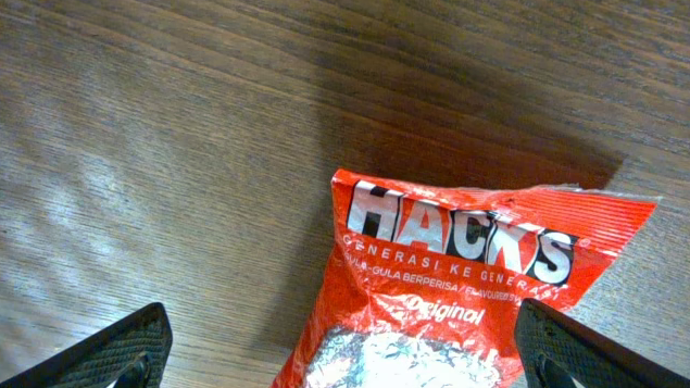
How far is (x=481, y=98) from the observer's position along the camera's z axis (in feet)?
0.408

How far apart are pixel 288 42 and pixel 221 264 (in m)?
0.103

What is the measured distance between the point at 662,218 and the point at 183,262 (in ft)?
0.684

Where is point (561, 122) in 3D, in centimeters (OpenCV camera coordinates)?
(7.8, -2.6, 12.7)

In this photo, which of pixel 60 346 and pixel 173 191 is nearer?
pixel 173 191

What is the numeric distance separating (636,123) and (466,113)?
0.201 ft

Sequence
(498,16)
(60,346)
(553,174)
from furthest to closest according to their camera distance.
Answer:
1. (60,346)
2. (553,174)
3. (498,16)

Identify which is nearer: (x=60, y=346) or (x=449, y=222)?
(x=449, y=222)

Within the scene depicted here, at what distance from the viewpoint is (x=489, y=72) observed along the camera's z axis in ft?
0.395

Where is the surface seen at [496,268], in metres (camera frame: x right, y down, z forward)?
(0.053, 0.026, 0.123)

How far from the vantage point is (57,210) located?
6.14 inches

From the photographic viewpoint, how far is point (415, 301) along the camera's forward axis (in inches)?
4.88

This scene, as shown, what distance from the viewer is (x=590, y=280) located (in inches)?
4.96

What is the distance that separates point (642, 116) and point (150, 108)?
180 mm

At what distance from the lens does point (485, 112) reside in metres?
0.127

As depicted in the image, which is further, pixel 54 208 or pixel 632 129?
pixel 54 208

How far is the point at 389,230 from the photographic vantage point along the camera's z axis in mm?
119

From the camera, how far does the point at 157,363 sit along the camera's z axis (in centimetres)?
8.8

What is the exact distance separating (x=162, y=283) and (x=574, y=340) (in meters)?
0.170

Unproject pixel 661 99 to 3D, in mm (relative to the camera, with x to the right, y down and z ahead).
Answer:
(110, -33, 121)

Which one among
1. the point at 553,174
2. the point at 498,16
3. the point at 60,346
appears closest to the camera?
the point at 498,16

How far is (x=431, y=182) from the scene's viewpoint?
0.140 meters

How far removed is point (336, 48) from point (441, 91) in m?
0.040
